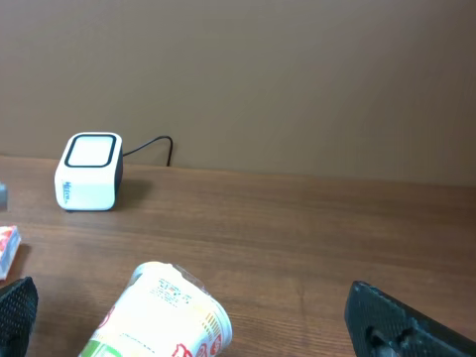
Operator: What's the end-effector-frame vertical offset between the gripper's line and the cup seen at x=167, y=320?
Robot: down: 10.7 centimeters
Operator: which way to nudge the arm for the cup seen at x=167, y=320, left or right
Robot: left
Operator: Is the gripper going to be short of the cup seen at x=167, y=320 even after moving 4 centimeters in the direction it points?
Robot: yes
Operator: How far should the end effector advance along its axis to be level with the white barcode scanner seen at x=89, y=172?
Robot: 36.7 centimeters
